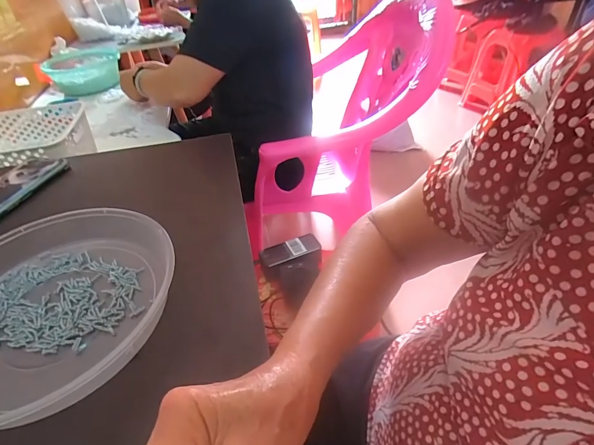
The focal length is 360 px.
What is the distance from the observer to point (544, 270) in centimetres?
20.8

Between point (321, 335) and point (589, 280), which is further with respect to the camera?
point (321, 335)

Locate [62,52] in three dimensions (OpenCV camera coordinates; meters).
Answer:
(-0.963, -0.699, 1.418)

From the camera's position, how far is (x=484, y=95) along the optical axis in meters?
2.453

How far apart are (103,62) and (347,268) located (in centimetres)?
135.9

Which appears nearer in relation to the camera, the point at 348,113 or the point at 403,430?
the point at 403,430

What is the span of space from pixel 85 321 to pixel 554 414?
13.93 inches

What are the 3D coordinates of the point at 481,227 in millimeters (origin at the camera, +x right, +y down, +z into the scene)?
(127, 4, 254)

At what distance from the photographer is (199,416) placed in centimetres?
16.9

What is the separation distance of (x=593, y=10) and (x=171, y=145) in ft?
7.013

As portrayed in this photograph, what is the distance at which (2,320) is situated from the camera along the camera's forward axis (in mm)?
328

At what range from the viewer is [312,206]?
41.67 inches

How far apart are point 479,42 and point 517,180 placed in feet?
8.538

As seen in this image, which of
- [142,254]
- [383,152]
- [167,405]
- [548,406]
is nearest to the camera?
[167,405]

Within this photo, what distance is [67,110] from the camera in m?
0.784

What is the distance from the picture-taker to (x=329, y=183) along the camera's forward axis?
3.440 ft

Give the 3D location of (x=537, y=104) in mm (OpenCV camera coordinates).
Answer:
(133, -66, 206)

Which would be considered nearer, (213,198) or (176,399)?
(176,399)

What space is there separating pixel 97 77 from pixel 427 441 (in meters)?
1.358

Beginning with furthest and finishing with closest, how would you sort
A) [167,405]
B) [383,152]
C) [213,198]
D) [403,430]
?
[383,152]
[213,198]
[403,430]
[167,405]

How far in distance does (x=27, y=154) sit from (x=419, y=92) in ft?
2.634

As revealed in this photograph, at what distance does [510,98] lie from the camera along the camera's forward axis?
0.737ft

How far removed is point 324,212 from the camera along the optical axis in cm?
109.8
